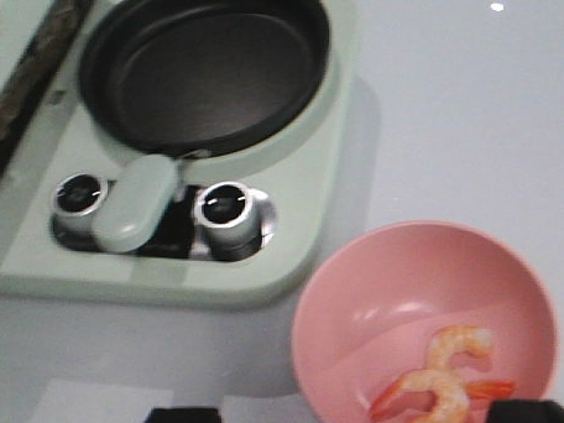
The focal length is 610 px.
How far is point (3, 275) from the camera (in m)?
0.348
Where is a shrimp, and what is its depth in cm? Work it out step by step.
Pixel: (450, 340)
Edges: (427, 354), (491, 333)
Apparent size = sqrt((491 - 427)^2 + (354 - 333)^2) = 67 px
True size ≈ 3.8 cm
Distance from the camera = focal length * true size / apparent size = 610 * 3.8 / 67 = 34.6 cm
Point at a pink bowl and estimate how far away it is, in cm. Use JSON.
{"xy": [405, 281], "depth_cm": 35.2}
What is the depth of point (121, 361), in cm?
37.9
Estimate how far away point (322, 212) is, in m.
0.349
